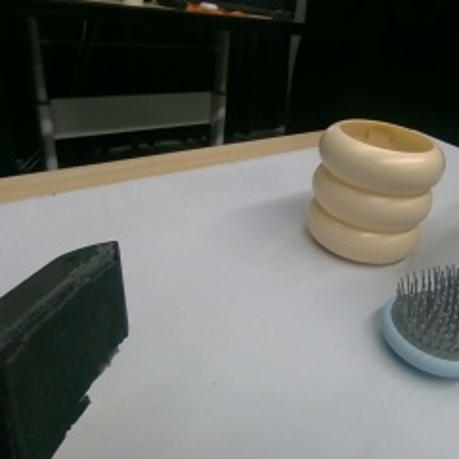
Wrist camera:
<question>Check this for me: is the cream holder @ (379, 171) narrower than 47 millimeters? Answer yes or no.</question>
<answer>no</answer>
<question>Which way, left or right, should the hairbrush be dragged across the image to reach the cream holder @ (379, 171)?</question>
<answer>left</answer>
<question>To be placed on the cream holder @ (379, 171), does the hairbrush have to go down or up in the frame?</question>
<answer>up</answer>
